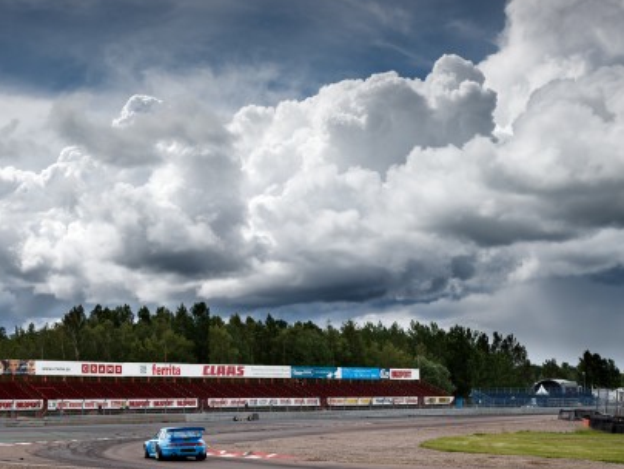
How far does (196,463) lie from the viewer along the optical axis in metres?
29.2

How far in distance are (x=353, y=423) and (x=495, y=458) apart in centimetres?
3769

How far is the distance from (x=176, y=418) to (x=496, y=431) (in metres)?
27.9

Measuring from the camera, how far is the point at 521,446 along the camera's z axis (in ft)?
126

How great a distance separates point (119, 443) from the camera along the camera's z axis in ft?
134

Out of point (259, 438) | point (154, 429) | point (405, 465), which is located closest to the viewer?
point (405, 465)

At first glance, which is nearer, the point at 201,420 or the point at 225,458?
the point at 225,458

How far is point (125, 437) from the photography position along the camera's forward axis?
46.3 meters

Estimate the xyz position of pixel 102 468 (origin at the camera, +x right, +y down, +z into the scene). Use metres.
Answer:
(-6.84, 7.62, 26.33)

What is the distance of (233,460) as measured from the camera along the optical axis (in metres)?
30.7

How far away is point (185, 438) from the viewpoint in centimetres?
3033

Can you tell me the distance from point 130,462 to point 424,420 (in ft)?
158

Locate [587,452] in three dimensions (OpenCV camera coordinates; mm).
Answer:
(11101, 8829, 34117)

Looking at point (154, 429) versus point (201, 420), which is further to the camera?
point (201, 420)

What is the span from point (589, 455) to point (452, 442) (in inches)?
413

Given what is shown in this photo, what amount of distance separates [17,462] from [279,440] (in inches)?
727

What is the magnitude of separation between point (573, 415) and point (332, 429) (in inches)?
1057

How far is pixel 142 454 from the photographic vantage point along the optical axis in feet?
111

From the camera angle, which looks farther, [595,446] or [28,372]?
[28,372]

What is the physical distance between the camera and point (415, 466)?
2812cm

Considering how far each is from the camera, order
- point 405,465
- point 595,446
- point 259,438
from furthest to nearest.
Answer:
point 259,438, point 595,446, point 405,465

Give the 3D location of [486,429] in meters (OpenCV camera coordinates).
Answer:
(11.99, 13.53, 57.94)

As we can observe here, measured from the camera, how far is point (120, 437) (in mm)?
46227
